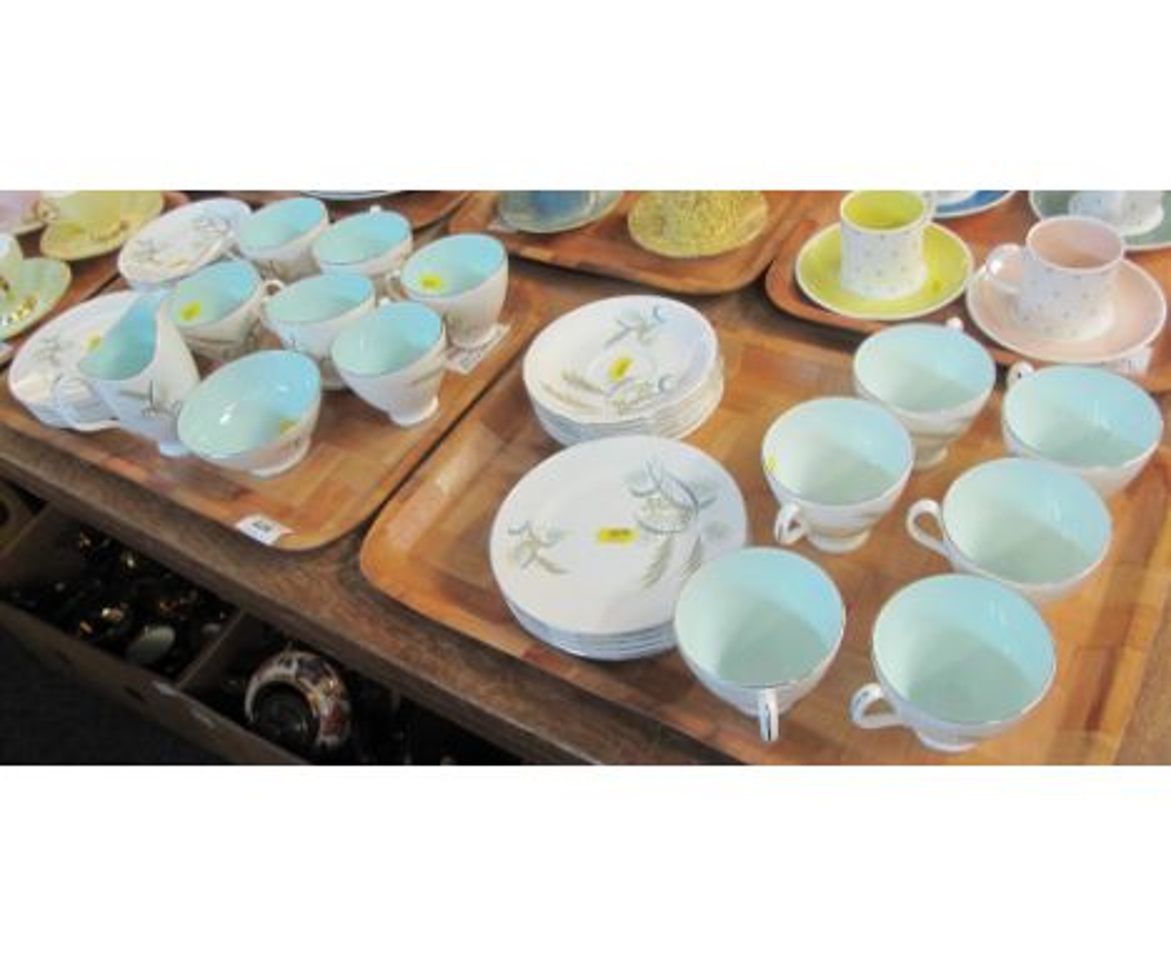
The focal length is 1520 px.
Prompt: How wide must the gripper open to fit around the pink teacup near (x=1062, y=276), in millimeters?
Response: 86 millimeters

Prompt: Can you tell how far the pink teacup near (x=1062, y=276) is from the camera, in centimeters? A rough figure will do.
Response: 106 centimeters

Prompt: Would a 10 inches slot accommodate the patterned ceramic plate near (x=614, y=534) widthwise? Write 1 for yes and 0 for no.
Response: 1

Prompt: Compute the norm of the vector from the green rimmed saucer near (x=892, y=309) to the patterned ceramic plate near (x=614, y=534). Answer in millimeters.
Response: 280 millimeters

